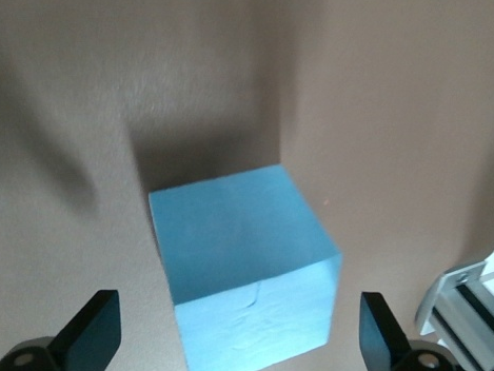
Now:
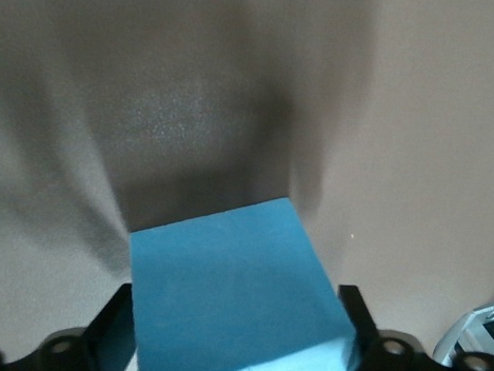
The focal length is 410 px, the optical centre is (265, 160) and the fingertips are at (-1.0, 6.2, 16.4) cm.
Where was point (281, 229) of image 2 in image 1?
[276, 187]
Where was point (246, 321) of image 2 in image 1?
[253, 251]
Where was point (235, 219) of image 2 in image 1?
[237, 181]
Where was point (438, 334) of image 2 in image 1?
[416, 297]
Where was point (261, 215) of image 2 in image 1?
[259, 178]
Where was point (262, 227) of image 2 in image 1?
[261, 186]
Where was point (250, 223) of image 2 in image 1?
[250, 184]
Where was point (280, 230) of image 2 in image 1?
[276, 187]
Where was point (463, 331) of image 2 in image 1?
[438, 294]
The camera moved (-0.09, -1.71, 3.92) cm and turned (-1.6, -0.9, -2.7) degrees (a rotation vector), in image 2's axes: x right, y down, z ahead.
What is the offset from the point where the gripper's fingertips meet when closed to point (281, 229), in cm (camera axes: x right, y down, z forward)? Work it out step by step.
In image 1: (276, 187)
Lens distortion: small
Without the rotation = (276, 187) rotated by (1.6, 0.9, 2.7) degrees = (281, 176)
Parallax in y = 176 - 229 = -53 px
Pixels from centre = 176 - 160 = 16 px
Depth = (focal length * move down - pixels from centre * move ahead) / parallax = (410 * (-1.71) - 16 * 3.92) / (-53) = (-701.1 - 62.72) / (-53) = -763.82 / (-53) = 14.4 cm
Right of the camera = (x - centre x) * depth / focal length = (281 - 265) * 14.4 / 410 = 0.6 cm
Down from the camera = (y - centre y) * depth / focal length = (229 - 160) * 14.4 / 410 = 2.4 cm
From the fingertips = (right, down, depth) - fingertips = (0.6, 2.4, 14.4) - (-1.0, 6.2, 16.4) = (1.6, -3.8, -2.0) cm
Between the fingers? no
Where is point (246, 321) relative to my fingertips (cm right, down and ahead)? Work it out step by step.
In image 1: (253, 251)
Lens distortion: small
Without the rotation = (253, 251) rotated by (1.6, 0.9, 2.7) degrees = (256, 239)
Parallax in y = 239 - 321 = -82 px
Pixels from centre = 239 - 160 = 79 px
Depth = (focal length * move down - pixels from centre * move ahead) / parallax = (410 * (-1.71) - 79 * 3.92) / (-82) = (-701.1 - 309.68) / (-82) = -1010.78 / (-82) = 12.3 cm
Right of the camera = (x - centre x) * depth / focal length = (246 - 265) * 12.3 / 410 = -0.6 cm
Down from the camera = (y - centre y) * depth / focal length = (321 - 160) * 12.3 / 410 = 4.8 cm
From the fingertips = (right, down, depth) - fingertips = (-0.6, 4.8, 12.3) - (-1.0, 6.2, 16.4) = (0.4, -1.4, -4.1) cm
Between the fingers? maybe
